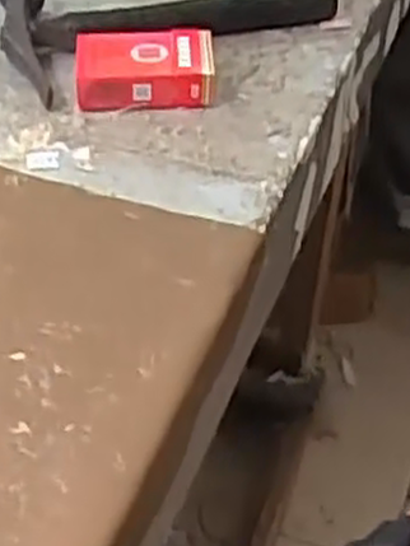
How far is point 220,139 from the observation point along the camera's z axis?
2.020 ft

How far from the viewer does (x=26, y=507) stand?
1.352 ft

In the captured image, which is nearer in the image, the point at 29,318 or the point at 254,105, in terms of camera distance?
the point at 29,318

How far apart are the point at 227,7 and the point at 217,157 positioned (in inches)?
6.08

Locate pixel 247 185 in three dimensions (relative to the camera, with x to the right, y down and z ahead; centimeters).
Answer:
(2.4, -5.1, 58.4)

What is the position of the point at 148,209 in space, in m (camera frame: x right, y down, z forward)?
(-0.033, -0.036, 0.566)

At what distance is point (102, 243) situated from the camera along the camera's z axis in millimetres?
537

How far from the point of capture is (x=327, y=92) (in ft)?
2.164

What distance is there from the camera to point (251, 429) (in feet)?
4.263

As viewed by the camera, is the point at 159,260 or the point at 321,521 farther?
the point at 321,521

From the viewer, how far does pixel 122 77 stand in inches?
24.74

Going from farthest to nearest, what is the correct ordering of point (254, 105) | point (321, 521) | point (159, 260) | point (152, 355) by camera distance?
1. point (321, 521)
2. point (254, 105)
3. point (159, 260)
4. point (152, 355)

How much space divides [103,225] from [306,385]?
79.8cm

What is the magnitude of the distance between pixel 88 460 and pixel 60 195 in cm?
19.5

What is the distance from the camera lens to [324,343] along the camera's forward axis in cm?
144.5

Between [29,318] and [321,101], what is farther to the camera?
[321,101]

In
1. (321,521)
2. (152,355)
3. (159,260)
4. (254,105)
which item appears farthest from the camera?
(321,521)

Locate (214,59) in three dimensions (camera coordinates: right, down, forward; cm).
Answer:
(0.6, -14.7, 69.2)

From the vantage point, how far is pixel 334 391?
1.389 metres

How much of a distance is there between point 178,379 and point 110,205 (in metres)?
0.136

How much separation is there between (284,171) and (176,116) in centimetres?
8.5

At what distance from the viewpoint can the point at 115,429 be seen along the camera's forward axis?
1.470ft

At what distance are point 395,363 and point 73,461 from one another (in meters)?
1.057
